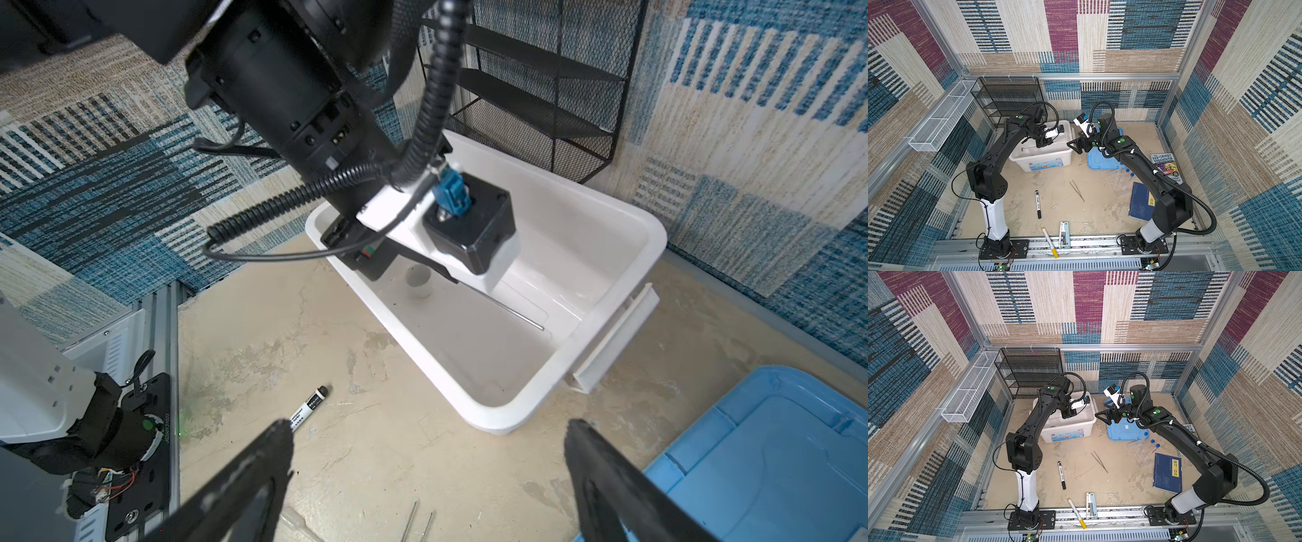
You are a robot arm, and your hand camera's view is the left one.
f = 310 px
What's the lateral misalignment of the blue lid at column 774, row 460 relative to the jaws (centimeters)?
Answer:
right by 32.7 centimeters
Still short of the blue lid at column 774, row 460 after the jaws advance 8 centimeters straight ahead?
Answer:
yes
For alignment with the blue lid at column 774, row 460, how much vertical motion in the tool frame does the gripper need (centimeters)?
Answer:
down by 19.3 centimeters
